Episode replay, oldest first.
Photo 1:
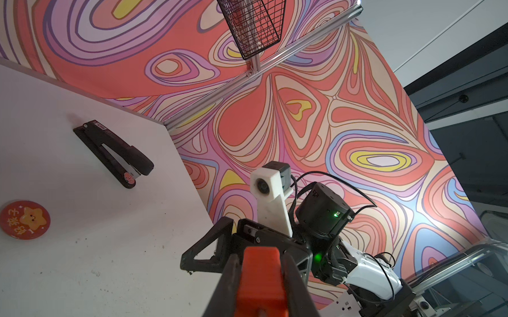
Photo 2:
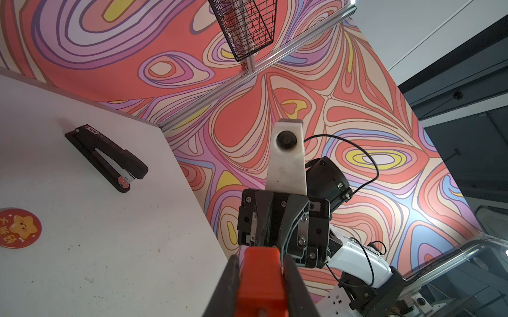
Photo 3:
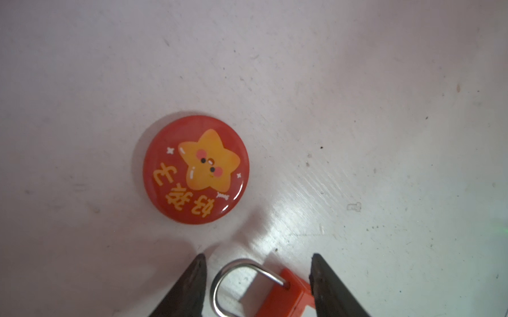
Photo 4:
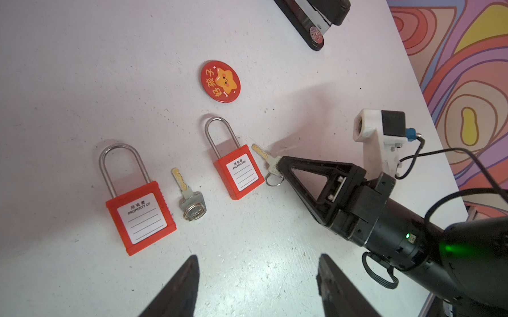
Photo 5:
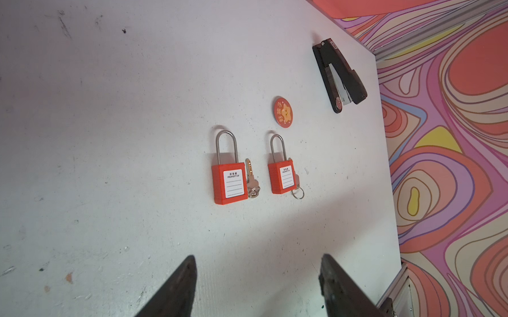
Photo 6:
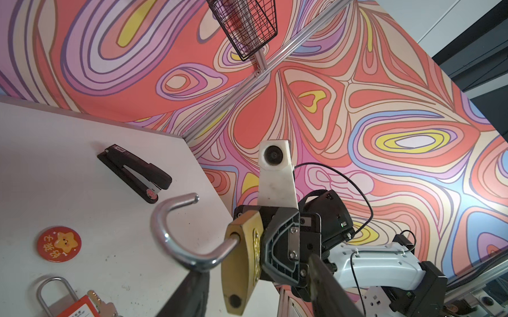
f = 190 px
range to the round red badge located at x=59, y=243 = 10.9 inches
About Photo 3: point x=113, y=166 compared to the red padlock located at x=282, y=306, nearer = point x=113, y=166
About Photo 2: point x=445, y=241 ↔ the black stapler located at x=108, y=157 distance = 46.6 inches
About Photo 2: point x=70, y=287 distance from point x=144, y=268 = 5.3 inches
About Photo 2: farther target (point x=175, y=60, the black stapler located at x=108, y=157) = point x=175, y=60
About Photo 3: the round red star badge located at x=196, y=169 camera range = 3.6 inches
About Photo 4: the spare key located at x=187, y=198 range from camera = 7.7 inches
